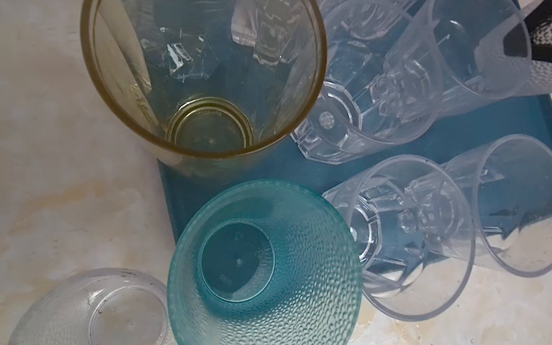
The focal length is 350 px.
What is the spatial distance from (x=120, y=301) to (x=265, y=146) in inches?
6.59

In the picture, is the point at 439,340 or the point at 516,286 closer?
the point at 439,340

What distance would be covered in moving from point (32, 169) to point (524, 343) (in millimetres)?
411

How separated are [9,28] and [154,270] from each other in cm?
17.7

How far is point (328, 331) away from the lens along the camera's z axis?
0.15 metres

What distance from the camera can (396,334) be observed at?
0.27 meters

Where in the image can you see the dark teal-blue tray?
(547, 139)

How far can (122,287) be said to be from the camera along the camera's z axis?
22.6cm

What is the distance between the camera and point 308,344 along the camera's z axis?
0.15 m

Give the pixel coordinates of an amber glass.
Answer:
[202,36]

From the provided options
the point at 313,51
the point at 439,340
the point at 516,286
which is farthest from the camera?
the point at 516,286

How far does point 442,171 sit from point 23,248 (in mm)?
255

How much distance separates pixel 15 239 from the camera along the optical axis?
219 mm

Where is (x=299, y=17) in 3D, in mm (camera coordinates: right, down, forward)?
(10, -57, 139)

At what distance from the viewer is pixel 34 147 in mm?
232

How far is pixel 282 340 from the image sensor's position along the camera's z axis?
0.552ft

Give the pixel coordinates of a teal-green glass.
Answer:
[267, 311]

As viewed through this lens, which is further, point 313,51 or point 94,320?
point 94,320

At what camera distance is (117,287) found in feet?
0.74

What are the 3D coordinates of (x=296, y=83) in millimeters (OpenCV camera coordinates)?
(9, -35, 145)
